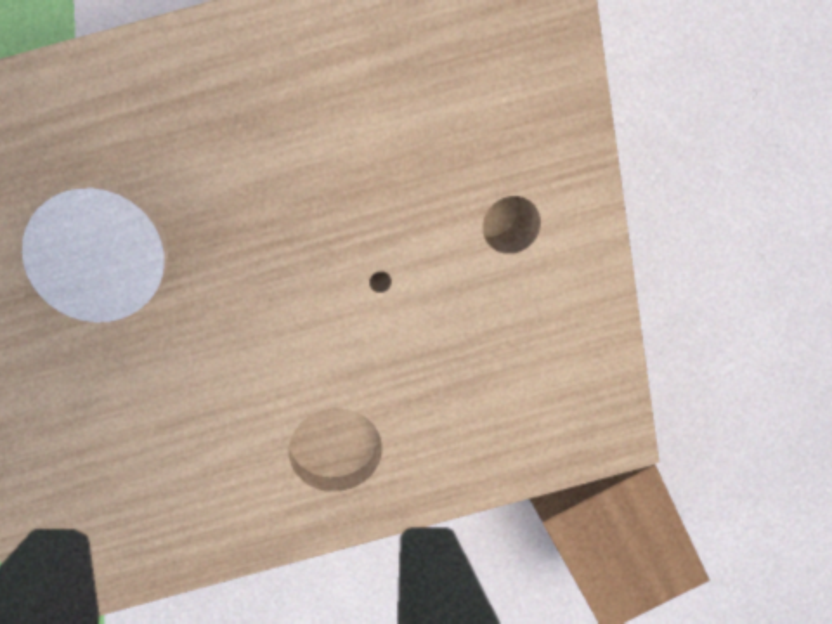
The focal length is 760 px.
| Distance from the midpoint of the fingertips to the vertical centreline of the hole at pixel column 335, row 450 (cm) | 5.2 |
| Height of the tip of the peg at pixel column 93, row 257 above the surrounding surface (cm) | 0.7 |
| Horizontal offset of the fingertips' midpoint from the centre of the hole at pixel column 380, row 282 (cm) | 2.9 |
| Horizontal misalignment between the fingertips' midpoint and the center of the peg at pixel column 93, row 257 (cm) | 4.1 |
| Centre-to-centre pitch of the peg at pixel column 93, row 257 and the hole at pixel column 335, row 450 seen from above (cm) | 8.2 |
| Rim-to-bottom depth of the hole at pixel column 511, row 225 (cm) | 2.0 |
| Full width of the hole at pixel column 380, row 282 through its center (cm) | 0.6 |
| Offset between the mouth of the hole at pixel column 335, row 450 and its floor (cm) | 0.8 |
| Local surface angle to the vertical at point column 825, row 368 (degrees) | 90 |
